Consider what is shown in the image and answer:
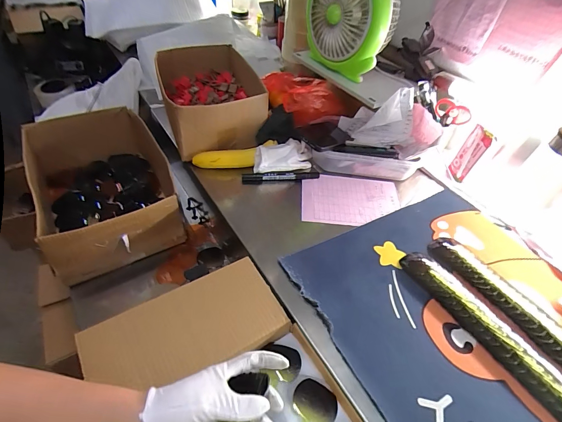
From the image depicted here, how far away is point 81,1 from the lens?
146.0 cm

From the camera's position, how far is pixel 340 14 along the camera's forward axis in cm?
70.2

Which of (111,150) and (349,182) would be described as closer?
(349,182)

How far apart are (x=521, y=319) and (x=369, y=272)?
22.8cm

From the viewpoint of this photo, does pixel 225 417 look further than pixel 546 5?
No

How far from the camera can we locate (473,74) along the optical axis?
68.1 cm

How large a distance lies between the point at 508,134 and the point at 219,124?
0.611 metres

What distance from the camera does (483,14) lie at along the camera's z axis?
0.630m

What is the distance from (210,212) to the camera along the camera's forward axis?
80.0 centimetres

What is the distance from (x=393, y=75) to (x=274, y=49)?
54.4 centimetres

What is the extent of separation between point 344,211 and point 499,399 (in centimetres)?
37.1

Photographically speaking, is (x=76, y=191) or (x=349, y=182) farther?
(x=76, y=191)

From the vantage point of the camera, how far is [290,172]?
27.72 inches

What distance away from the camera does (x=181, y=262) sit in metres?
0.716

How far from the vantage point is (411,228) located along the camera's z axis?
0.619 m

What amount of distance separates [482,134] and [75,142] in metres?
0.966

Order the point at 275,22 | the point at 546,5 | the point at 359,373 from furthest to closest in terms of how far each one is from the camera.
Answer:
the point at 275,22 → the point at 546,5 → the point at 359,373

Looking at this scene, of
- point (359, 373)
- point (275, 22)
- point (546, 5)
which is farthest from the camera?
point (275, 22)

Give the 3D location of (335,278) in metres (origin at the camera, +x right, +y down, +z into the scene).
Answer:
(0.090, 0.111, 0.529)

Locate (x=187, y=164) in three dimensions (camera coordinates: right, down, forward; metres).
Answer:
(-0.211, -0.105, 0.724)

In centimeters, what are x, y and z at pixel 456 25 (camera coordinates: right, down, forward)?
(37.5, -39.7, 68.8)

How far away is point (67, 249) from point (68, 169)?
37.8 cm

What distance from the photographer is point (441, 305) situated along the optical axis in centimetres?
49.9
